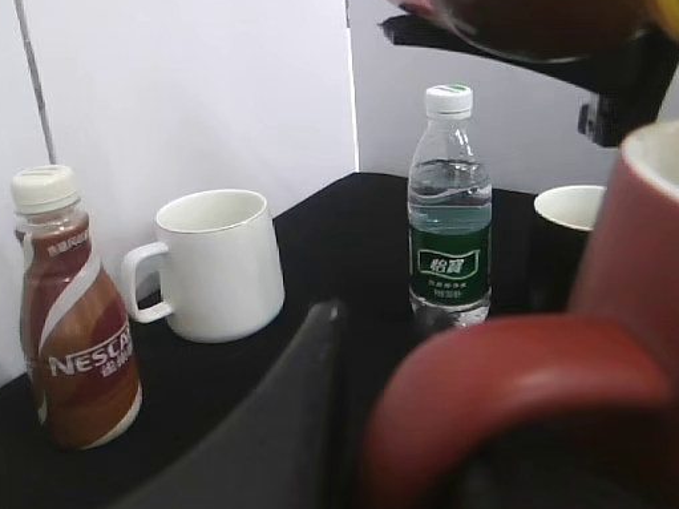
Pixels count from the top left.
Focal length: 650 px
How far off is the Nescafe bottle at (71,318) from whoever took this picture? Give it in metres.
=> 0.360 meters
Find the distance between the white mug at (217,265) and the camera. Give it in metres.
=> 0.464 meters
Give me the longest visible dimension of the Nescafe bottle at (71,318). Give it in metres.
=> 0.163 meters
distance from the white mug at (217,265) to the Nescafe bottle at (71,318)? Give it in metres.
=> 0.119 meters
